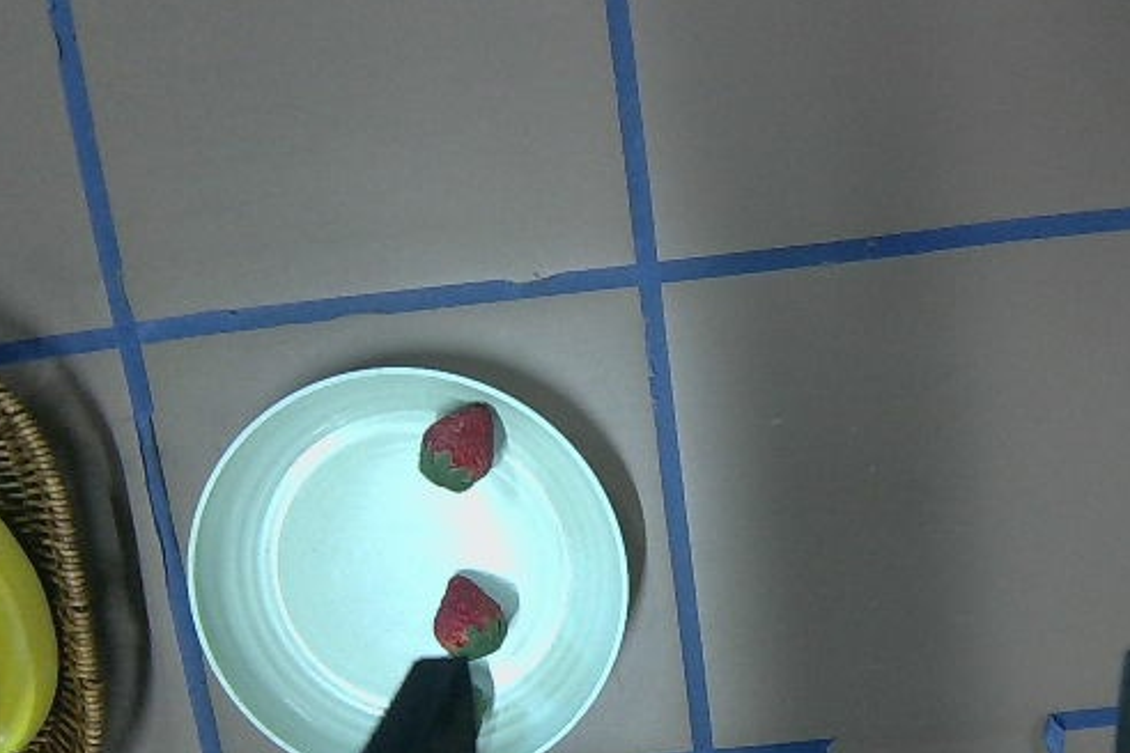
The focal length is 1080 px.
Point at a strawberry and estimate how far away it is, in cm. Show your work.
Position in the image: (455, 455)
Edge pixels: (458, 409), (458, 490)
Apparent size = 490 − 409 = 81 px
True size ≈ 3.5 cm
Distance = focal length × true size / apparent size = 1080 × 3.5 / 81 = 46.7 cm
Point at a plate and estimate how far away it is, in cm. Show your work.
Position in the image: (327, 552)
Edge pixels: (188, 565), (625, 579)
Apparent size = √((625 − 188)² + (579 − 565)²) = 437 px
True size ≈ 19.4 cm
Distance = focal length × true size / apparent size = 1080 × 19.4 / 437 = 47.9 cm
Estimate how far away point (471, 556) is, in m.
0.50
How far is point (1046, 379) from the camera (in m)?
0.49
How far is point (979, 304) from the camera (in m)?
0.48
